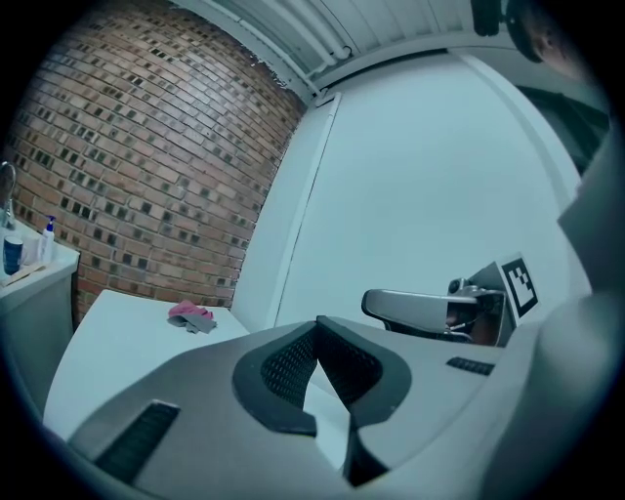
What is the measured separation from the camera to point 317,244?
53.6 cm

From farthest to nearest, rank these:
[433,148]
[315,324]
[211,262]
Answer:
1. [211,262]
2. [433,148]
3. [315,324]

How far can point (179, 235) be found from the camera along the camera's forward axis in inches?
21.67

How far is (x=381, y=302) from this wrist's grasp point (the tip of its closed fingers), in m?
0.057

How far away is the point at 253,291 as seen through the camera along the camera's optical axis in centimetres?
68.0

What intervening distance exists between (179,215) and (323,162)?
0.740 metres

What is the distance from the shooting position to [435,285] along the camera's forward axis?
293 mm

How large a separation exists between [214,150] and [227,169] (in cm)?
12.4

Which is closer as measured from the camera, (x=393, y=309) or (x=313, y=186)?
(x=393, y=309)

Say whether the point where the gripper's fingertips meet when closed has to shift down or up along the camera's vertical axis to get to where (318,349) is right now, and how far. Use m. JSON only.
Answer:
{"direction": "down", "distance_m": 0.020}

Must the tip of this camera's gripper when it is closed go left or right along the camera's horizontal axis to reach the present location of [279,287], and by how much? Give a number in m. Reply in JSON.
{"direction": "left", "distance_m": 0.141}

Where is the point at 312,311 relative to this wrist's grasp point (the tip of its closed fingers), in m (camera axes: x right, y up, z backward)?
(-0.013, -0.149, -0.356)

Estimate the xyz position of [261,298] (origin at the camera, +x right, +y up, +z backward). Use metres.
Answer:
(-0.240, -0.219, -0.627)

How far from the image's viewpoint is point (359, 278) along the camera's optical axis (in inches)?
16.22

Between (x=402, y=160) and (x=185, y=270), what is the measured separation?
3.416 feet

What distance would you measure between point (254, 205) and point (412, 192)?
0.815m

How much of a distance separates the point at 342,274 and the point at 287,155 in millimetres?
912

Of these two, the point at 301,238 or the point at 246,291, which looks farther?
the point at 246,291

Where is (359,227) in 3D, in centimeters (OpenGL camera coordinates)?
(14.6, 7.4, -46.0)

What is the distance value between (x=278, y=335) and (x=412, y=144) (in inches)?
26.61

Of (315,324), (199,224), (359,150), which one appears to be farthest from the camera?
(199,224)

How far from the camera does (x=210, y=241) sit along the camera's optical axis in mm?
672

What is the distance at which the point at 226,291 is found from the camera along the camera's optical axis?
0.756 metres

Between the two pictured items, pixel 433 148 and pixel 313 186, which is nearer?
pixel 433 148

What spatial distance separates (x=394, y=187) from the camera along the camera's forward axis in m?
0.424

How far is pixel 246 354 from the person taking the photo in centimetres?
5.9

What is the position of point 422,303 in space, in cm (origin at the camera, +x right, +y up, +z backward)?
(9.2, -4.5, -10.5)
